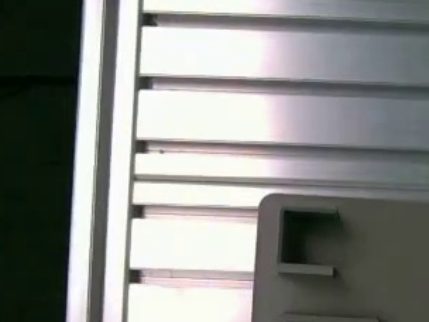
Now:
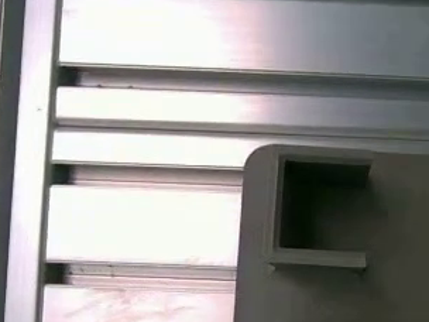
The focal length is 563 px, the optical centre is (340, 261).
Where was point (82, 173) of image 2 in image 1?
[151, 209]
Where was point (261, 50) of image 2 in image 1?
[268, 128]
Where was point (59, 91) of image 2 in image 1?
[136, 156]
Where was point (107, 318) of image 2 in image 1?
[170, 305]
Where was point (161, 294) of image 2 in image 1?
[204, 290]
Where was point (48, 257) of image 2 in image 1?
[131, 267]
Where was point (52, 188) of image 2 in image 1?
[133, 221]
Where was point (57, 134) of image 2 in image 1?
[135, 185]
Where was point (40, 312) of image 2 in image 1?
[126, 303]
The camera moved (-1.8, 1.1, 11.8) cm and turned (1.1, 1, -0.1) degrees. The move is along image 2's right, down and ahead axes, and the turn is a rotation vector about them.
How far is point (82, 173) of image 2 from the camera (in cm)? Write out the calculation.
Match in image 1: (151, 209)
Lens distortion: small
With the camera's turn undone = (151, 209) rotated by (-1.1, -1, 0.1) degrees = (140, 219)
Shift in x = 140 − 82 = 58 px
Pixels from centre = 140 − 340 = -200 px
Depth = (focal length × move right − pixels from centre × move ahead) ÷ shift = (563 × (-1.8) − (-200) × 11.8) ÷ 58 = (-1013.4 − (-2360)) ÷ 58 = 1346.6 ÷ 58 = 23.2 cm
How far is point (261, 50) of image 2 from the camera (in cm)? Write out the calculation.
Match in image 1: (268, 128)
Lens distortion: small
With the camera's turn undone = (268, 128) rotated by (-1.1, -1, 0.1) degrees = (259, 139)
Shift in y = 139 − 50 = 89 px
Pixels from centre = 139 − 261 = -122 px
Depth = (focal length × move down − pixels from centre × move ahead) ÷ shift = (563 × 1.1 − (-122) × 11.8) ÷ 89 = (619.3 − (-1439.6)) ÷ 89 = 2058.9 ÷ 89 = 23.1 cm
